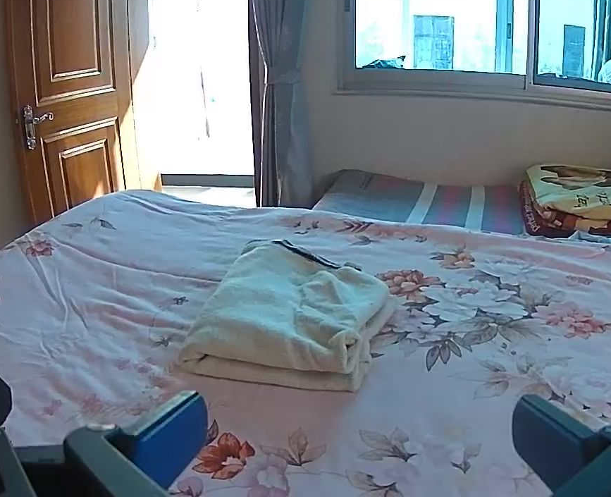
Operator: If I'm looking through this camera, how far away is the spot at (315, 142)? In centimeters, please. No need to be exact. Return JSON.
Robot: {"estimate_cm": 233}
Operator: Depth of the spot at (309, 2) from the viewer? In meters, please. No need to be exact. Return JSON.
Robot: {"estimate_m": 2.12}
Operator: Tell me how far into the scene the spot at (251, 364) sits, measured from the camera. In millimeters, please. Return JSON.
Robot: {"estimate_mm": 532}
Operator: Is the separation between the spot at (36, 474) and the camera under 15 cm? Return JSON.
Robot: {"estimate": true}
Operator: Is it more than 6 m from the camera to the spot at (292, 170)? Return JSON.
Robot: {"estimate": false}
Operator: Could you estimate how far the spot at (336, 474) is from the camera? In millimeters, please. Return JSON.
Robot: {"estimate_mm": 389}
